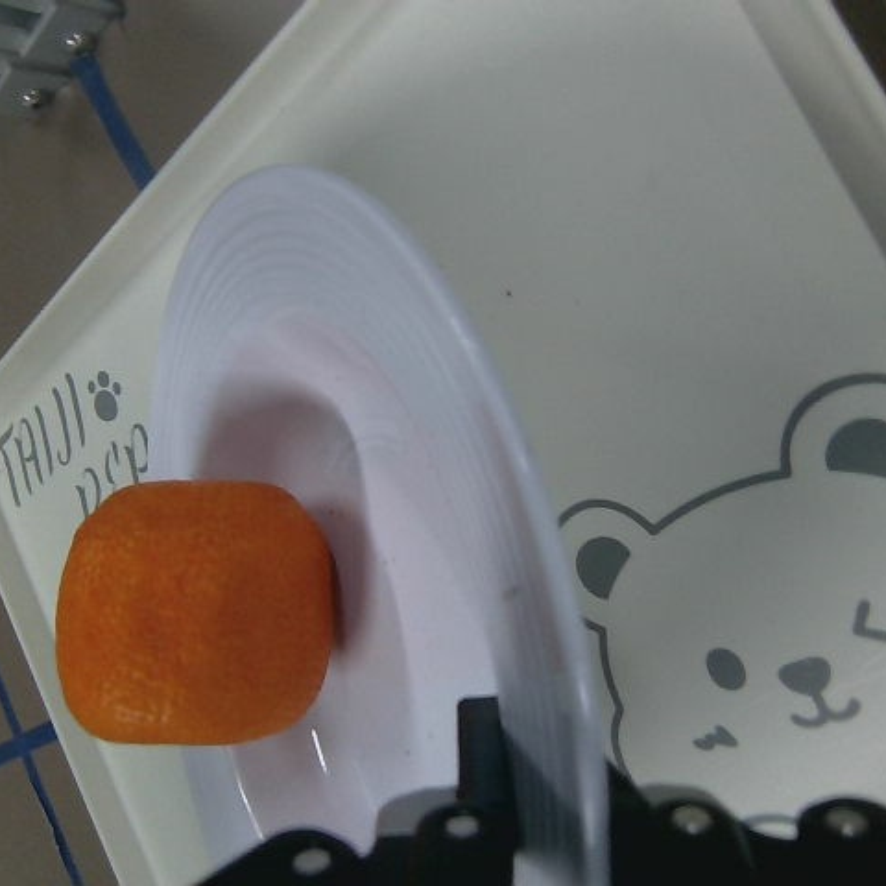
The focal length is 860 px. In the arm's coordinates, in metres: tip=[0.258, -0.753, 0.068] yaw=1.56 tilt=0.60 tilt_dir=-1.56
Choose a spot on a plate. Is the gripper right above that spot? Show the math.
Plate: pixel (325, 370)
Spot straight below the gripper: (660, 640)
Gap right in the image ≈ -0.061 m
Gap up in the image ≈ 0.069 m
Image right, in the arm's axes = (cos(yaw), sin(yaw)) = (cos(1.56), sin(1.56)) = (0.011, 1.000)
Image up, in the arm's axes = (-sin(yaw), cos(yaw)) = (-1.000, 0.011)
Move = gap right × image right + gap up × image up = -0.061 × (0.011, 1.000) + 0.069 × (-1.000, 0.011) = (-0.070, -0.060) m
Goal = tip + move = (0.258, -0.753) + (-0.070, -0.060) = (0.188, -0.813) m
Distance to move = √((-0.070)² + (-0.060)²) = 0.092 m
Lined up (within 0.02 m)? 0.092 ≥ 0.02, so no
